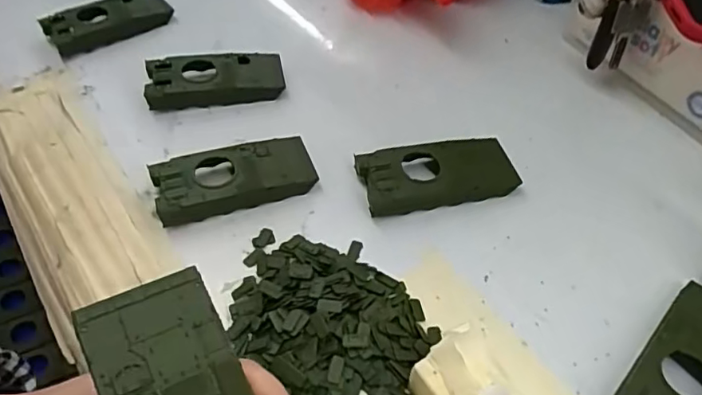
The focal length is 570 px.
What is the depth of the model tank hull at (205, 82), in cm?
44.7
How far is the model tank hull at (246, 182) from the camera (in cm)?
38.2
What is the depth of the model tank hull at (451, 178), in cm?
38.5
